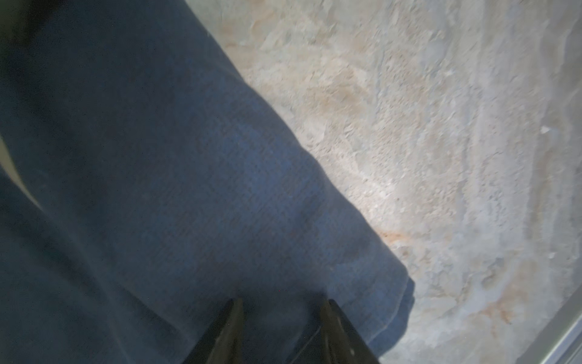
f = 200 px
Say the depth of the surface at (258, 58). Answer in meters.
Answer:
0.110 m.
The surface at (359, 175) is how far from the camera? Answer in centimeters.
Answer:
12.2 cm.
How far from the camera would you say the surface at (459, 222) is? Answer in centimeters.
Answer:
13.3 cm.
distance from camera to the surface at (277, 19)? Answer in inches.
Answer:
4.3 in.
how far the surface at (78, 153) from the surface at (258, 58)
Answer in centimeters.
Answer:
9.4 cm.
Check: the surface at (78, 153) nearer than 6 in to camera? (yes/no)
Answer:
Yes.
